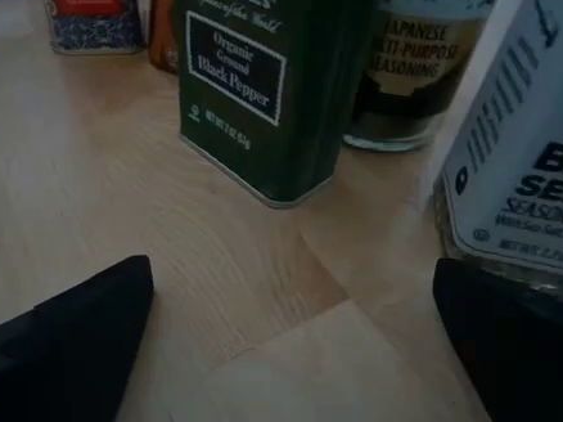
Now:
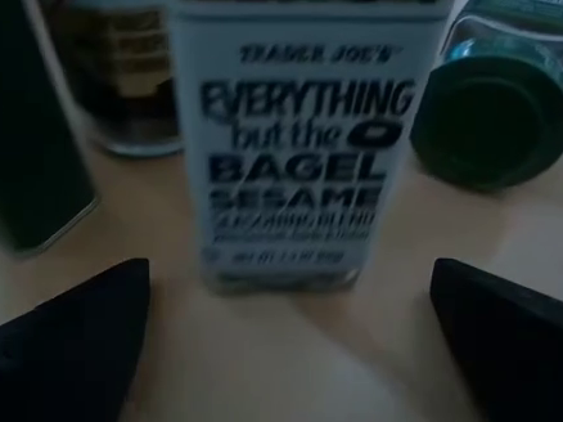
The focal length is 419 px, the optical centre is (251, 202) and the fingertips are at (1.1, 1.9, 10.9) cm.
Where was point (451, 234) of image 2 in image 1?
out of view
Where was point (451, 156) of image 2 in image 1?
out of view
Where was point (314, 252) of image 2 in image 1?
out of view
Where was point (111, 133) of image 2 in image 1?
[350, 124]
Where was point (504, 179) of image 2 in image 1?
out of view
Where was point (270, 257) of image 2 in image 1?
[534, 250]
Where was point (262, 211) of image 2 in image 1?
[558, 204]
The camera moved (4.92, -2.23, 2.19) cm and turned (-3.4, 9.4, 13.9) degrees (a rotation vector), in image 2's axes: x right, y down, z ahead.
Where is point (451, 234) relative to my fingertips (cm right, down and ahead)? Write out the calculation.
Same point in image 1: out of view, so can't triangulate
Estimated depth ≈ 12.4 cm
Right of the camera = (x − centre x) × depth / focal length = (451 − 251) × 12.4 / 419 = 5.9 cm
Down from the camera = (y − centre y) × depth / focal length = (234 − 202) × 12.4 / 419 = 0.9 cm
Offset = (right, down, depth) − fingertips = (5.9, 0.9, 12.4) − (1.1, 1.9, 10.9) = (4.8, -1.0, 1.5) cm
Is that point where the fingertips would close? no
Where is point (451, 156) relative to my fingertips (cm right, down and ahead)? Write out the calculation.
Same point in image 1: out of view, so can't triangulate
Estimated depth ≈ 13.1 cm
Right of the camera = (x − centre x) × depth / focal length = (451 − 251) × 13.1 / 419 = 6.3 cm
Down from the camera = (y − centre y) × depth / focal length = (156 − 202) × 13.1 / 419 = -1.4 cm
Offset = (right, down, depth) − fingertips = (6.3, -1.4, 13.1) − (1.1, 1.9, 10.9) = (5.2, -3.3, 2.2) cm
Is that point where the fingertips would close? no
